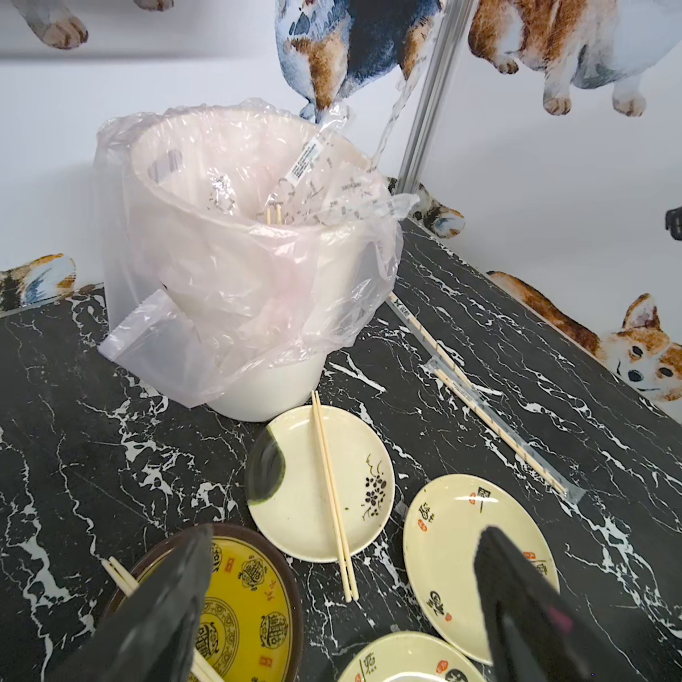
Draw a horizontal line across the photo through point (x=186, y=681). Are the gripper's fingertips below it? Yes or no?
No.
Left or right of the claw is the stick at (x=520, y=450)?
Right.
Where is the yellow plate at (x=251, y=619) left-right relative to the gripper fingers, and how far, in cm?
Left: 7.6 centimetres.
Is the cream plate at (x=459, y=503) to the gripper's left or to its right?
Right.
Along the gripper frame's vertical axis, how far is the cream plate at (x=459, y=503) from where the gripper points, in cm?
Down: 24.1 centimetres.
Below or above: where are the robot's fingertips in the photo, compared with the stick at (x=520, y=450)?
Below.
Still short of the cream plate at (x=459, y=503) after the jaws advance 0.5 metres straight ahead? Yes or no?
No.
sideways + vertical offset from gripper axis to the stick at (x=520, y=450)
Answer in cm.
Right: 20.9 centimetres, then down: 23.9 centimetres.
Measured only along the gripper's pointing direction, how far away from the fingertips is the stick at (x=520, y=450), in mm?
289 millimetres.
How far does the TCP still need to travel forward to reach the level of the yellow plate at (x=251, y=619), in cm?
11.3 centimetres.
